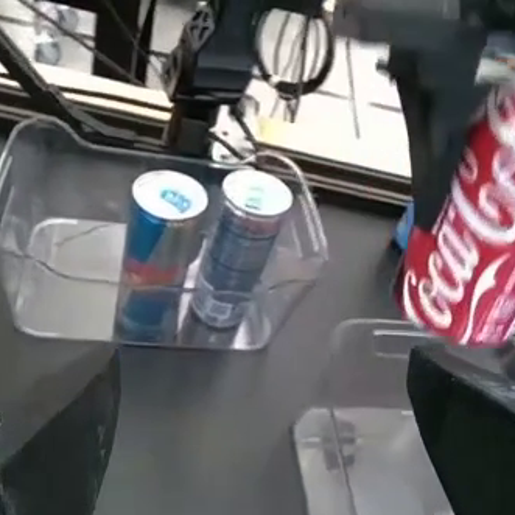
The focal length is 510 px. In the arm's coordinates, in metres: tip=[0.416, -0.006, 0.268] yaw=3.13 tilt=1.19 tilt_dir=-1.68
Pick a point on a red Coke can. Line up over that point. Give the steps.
Red Coke can: at (504, 204)
Where the gripper would land: below the picture
Offset right in the picture ≈ 0.115 m
Offset up in the picture ≈ 0.108 m
Picture right, in the arm's axes = (cos(yaw), sin(yaw)) = (cos(3.13), sin(3.13)) = (-1.000, 0.012)
Picture up, in the arm's axes = (-sin(yaw), cos(yaw)) = (-0.012, -1.000)
Move = offset right × picture right + offset up × picture up = 0.115 × (-1.000, 0.012) + 0.108 × (-0.012, -1.000) = (-0.116, -0.107) m
Goal = tip + move = (0.416, -0.006) + (-0.116, -0.107) = (0.300, -0.113) m
Distance to move = √((-0.116)² + (-0.107)²) = 0.158 m
Lined up to begin with (within 0.02 m)? 0.158 ≥ 0.02, so no
